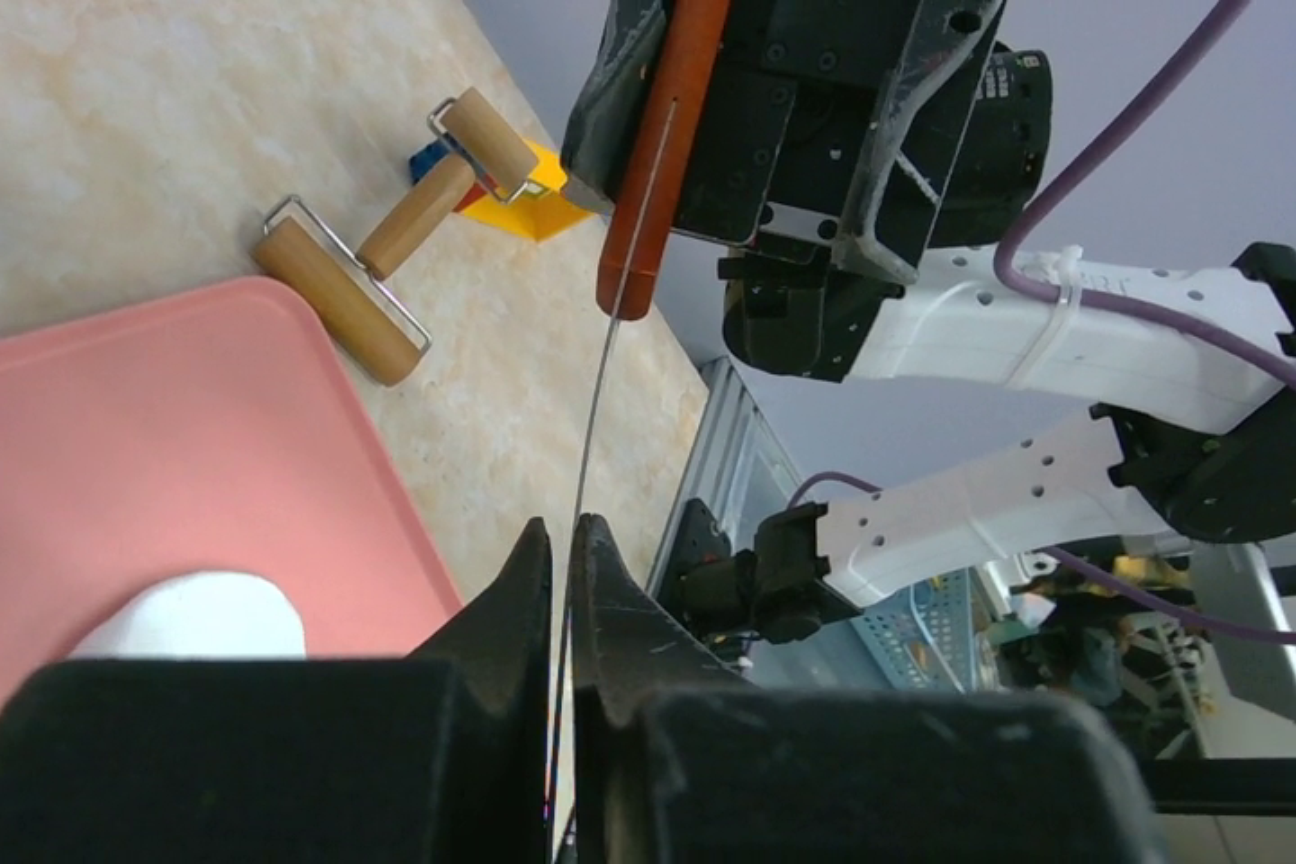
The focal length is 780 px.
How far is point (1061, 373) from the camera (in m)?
0.379
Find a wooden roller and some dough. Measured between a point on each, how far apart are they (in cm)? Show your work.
Wooden roller: pixel (294, 260), depth ≈ 40.9 cm
Dough: pixel (209, 616), depth ≈ 33.4 cm
Difference in the image plane ≈ 17.1 cm
Depth difference = 40.9 - 33.4 = 7.5 cm
Distance = √(difference in the image plane² + depth difference²) = √(17.1² + 7.5²) = 18.7 cm
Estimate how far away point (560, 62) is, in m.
0.716
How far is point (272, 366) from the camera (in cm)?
40.4
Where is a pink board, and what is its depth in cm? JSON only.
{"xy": [103, 454], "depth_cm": 32.8}
